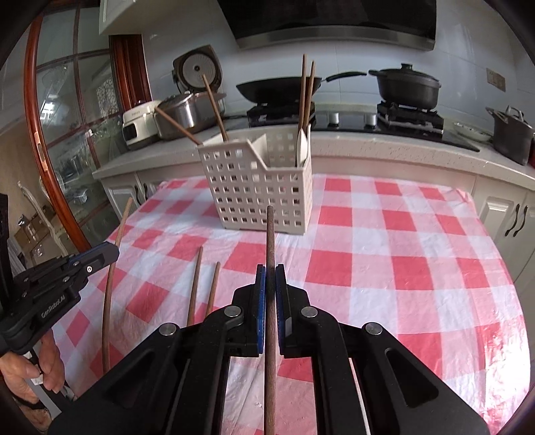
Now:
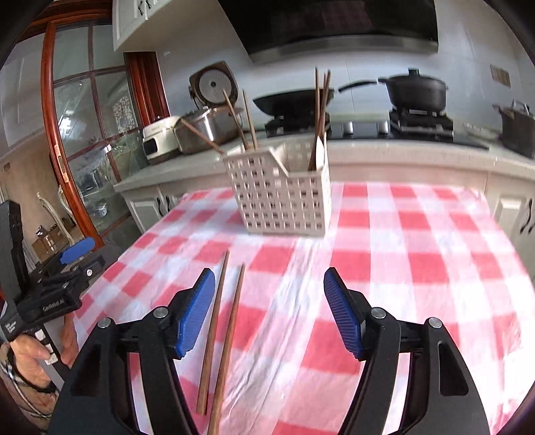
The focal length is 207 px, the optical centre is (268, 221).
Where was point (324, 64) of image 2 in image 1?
[313, 53]
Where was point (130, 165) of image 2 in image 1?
[110, 150]
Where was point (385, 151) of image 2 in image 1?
[371, 145]
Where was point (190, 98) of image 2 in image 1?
[173, 83]
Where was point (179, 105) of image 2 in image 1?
[161, 89]
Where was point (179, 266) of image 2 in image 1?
[153, 263]
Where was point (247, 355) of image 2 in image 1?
hidden
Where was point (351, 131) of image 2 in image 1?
[337, 122]
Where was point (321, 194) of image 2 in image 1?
[302, 191]
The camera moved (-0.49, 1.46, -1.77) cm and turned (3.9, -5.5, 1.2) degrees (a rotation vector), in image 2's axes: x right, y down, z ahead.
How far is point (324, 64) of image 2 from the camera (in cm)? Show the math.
Match in image 1: (313, 53)
Lens distortion: too large to triangulate
Estimated depth ≈ 75.0 cm
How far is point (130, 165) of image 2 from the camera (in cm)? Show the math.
Match in image 1: (110, 150)
Lens distortion: too large to triangulate
Estimated depth ≈ 126.1 cm
